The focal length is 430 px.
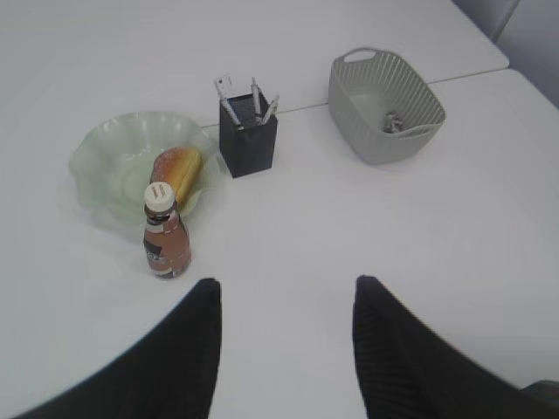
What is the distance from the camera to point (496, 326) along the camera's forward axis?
0.615m

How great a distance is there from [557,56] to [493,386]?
111.4 cm

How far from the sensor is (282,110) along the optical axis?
82.2 centimetres

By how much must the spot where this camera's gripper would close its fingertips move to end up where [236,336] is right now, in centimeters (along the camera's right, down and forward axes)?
(-5.9, 15.2, 44.2)

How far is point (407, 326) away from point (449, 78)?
95.6 centimetres

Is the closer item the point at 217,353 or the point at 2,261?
the point at 217,353

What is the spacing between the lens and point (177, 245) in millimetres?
540

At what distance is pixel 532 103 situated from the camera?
919 millimetres

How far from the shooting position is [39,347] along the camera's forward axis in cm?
53.0

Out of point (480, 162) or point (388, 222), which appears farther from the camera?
point (480, 162)

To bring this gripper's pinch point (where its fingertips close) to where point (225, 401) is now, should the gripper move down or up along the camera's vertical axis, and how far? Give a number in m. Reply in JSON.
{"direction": "down", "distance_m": 0.214}

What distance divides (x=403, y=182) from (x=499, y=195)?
170 mm

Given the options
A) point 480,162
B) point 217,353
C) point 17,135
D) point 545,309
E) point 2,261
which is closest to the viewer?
point 217,353

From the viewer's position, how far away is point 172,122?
711mm

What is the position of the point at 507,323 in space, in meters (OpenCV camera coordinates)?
(0.325, 0.182, 0.619)

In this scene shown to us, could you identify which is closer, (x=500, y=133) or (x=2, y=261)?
(x=2, y=261)

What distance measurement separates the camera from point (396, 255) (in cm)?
66.2

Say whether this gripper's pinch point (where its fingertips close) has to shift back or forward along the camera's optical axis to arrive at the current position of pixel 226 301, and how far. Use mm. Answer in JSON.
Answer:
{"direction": "forward", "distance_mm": 468}

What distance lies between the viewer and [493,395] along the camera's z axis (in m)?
0.067

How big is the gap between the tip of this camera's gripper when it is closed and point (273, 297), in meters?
0.492

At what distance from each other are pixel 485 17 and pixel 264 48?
1.953 ft

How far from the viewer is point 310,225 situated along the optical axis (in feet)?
2.219

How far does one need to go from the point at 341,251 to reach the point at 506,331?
253 millimetres

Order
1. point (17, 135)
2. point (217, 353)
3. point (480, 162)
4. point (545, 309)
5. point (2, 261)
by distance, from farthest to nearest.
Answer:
1. point (480, 162)
2. point (17, 135)
3. point (545, 309)
4. point (2, 261)
5. point (217, 353)

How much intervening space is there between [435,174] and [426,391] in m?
0.749

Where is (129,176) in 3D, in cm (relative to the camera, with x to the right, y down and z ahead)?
(-24.0, -3.0, 68.9)

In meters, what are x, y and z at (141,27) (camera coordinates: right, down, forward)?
(-0.292, -0.356, 0.917)
